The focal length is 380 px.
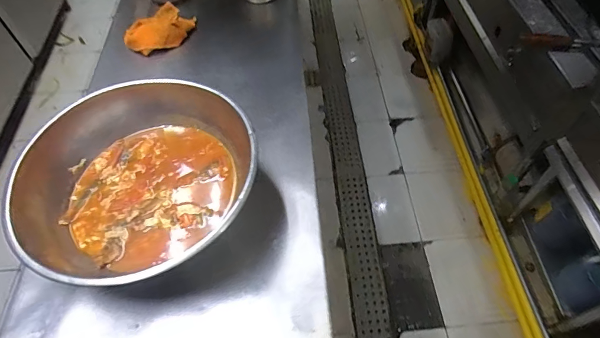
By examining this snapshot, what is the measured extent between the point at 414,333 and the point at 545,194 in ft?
2.024

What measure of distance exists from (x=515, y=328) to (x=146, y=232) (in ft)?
4.207

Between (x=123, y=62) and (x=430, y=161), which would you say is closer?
(x=123, y=62)

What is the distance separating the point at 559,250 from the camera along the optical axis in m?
1.164

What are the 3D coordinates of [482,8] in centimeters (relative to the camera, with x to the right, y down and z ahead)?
(72.2, -63.6, 146.3)

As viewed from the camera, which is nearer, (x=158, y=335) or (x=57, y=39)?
(x=158, y=335)

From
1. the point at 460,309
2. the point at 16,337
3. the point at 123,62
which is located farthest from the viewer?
the point at 460,309

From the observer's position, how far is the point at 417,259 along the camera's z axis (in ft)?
4.721

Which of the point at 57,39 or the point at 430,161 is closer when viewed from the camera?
the point at 430,161

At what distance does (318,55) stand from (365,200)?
89.4cm

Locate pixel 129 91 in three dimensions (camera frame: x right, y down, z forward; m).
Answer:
(-0.265, -0.122, 0.596)

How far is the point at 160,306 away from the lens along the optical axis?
534 millimetres

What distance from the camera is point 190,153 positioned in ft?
2.021

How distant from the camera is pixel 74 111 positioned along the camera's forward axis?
1.863 ft

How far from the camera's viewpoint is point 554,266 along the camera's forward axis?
1185 mm

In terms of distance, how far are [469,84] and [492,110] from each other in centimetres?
15.3

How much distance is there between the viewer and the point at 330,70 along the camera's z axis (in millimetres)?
2006

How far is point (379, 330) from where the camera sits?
1331mm

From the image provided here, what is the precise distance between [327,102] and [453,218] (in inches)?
31.03

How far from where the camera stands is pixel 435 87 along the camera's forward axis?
71.32 inches

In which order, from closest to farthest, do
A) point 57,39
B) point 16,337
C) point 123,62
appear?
point 16,337
point 123,62
point 57,39

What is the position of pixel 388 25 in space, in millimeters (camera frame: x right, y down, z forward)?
(509, -831, 2143)

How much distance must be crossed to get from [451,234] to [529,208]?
0.296 metres
